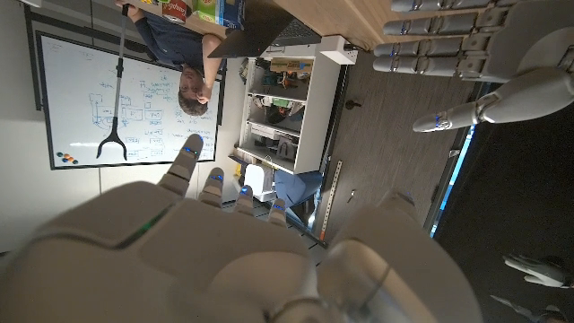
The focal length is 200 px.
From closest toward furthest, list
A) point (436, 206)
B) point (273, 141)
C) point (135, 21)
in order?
1. point (135, 21)
2. point (436, 206)
3. point (273, 141)

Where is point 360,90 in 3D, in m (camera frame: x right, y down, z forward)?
(0.655, -0.598, 1.688)

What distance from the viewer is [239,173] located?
2541 millimetres

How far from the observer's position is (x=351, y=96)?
1747 millimetres

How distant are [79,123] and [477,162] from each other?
2.66 meters

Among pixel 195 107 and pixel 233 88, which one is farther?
pixel 233 88

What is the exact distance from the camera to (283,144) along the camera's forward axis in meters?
2.06

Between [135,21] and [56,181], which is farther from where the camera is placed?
[56,181]

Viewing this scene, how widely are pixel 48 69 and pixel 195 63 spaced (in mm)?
844

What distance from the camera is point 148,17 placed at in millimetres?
1125

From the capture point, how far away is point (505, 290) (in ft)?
4.25

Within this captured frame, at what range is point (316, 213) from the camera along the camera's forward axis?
2.13 m

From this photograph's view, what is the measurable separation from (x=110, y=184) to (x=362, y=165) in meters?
2.23

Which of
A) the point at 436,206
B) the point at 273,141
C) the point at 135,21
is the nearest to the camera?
the point at 135,21

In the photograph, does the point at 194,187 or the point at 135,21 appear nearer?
the point at 135,21

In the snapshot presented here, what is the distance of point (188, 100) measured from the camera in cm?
127.7

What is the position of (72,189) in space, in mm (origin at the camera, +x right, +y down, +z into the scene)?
(-1677, 172, 1581)

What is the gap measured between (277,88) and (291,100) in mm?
402

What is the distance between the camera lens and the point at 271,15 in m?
0.66

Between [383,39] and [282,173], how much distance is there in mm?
1461

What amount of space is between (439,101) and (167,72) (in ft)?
6.71

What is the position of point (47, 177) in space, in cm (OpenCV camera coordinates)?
(-174.5, 7.4, 147.0)

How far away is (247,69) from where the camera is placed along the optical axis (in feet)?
7.15
